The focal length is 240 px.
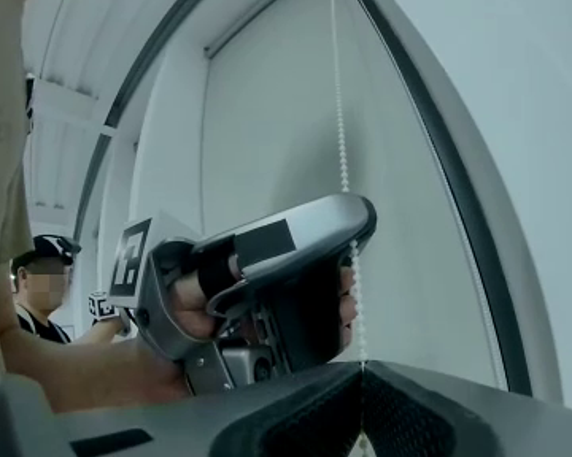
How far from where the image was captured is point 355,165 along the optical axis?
45.3 centimetres

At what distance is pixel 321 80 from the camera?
0.57 metres

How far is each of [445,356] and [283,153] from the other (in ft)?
1.84

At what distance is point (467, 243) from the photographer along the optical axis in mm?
289

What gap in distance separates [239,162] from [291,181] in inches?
9.67

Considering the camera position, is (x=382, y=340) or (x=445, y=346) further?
(x=382, y=340)

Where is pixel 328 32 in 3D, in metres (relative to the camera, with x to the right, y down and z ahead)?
(0.085, -0.585, 0.607)

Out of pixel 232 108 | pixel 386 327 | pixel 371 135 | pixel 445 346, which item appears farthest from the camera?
pixel 232 108

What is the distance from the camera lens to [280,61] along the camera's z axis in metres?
0.73

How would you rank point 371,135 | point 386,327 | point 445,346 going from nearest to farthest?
1. point 445,346
2. point 386,327
3. point 371,135

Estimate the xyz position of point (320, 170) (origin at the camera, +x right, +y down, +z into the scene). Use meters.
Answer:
(0.070, -0.126, 0.512)

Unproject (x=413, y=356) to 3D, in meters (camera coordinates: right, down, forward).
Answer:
(0.194, 0.209, 0.314)

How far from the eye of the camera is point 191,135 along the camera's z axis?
980 mm

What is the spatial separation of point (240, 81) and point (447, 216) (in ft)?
2.89

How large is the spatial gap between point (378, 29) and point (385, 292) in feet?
2.13

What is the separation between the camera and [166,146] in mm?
876

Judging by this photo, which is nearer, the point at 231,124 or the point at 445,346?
the point at 445,346

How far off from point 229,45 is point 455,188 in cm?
126.4

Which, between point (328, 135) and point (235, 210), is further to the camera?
point (235, 210)

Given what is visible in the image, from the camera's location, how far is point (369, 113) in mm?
452

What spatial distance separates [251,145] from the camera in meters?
0.71

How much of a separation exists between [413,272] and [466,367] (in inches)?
6.91

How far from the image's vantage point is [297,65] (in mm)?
656
